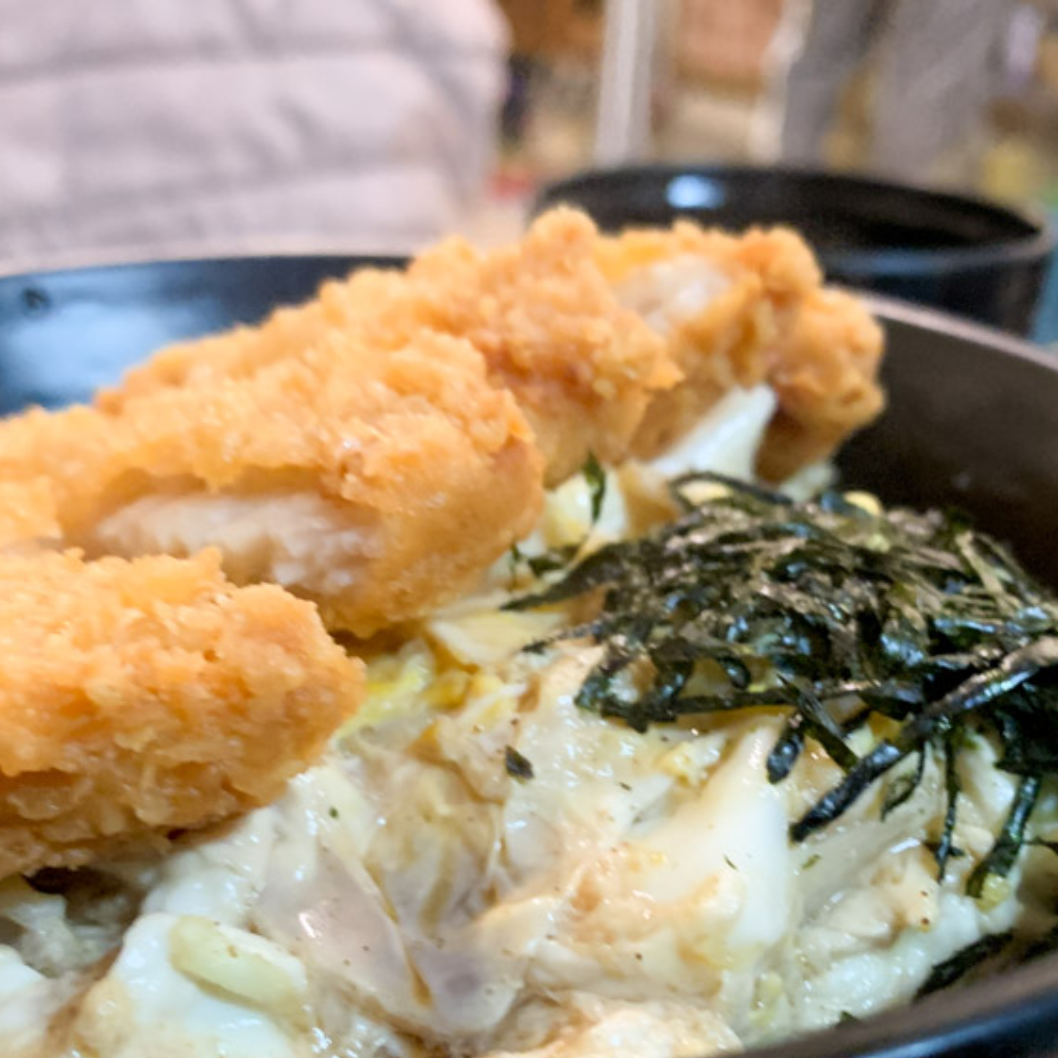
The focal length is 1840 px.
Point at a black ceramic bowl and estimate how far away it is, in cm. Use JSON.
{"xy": [847, 229], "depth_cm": 38.2}
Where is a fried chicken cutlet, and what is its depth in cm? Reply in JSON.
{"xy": [598, 336], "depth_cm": 20.0}
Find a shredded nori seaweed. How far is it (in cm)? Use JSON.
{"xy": [904, 659], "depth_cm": 18.4}
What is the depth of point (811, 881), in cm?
17.8
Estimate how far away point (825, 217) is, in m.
0.380
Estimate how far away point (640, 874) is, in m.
0.172
